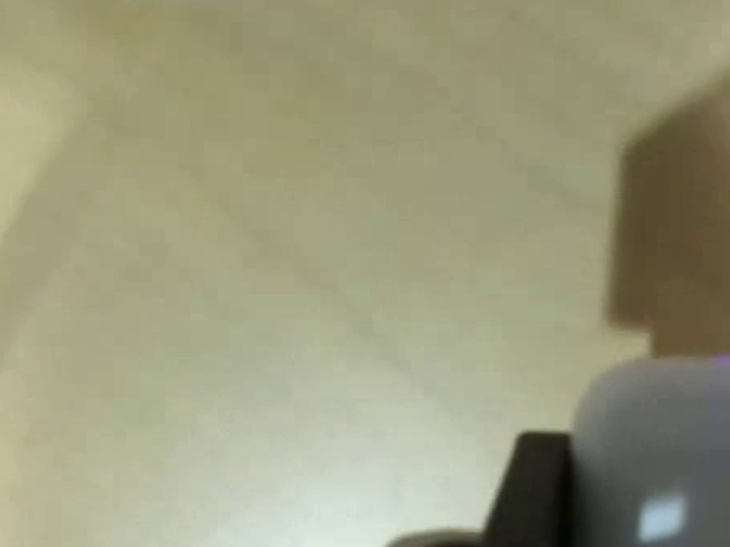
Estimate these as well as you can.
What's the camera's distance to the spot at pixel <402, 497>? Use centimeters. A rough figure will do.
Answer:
23
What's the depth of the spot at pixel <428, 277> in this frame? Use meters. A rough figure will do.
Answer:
0.22
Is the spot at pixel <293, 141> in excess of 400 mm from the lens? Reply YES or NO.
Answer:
NO
